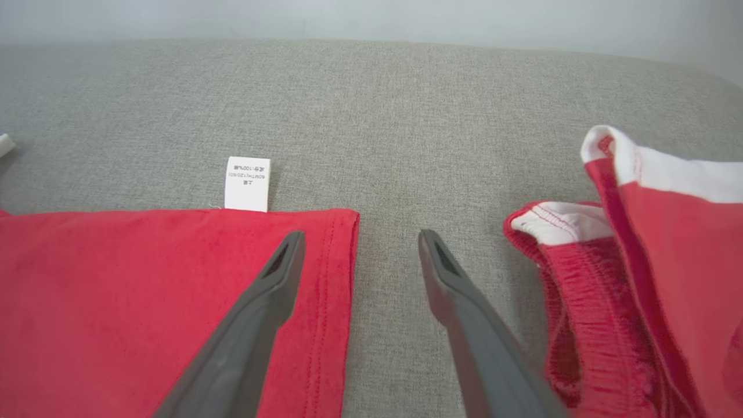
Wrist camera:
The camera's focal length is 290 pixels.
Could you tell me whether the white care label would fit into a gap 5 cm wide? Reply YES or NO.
YES
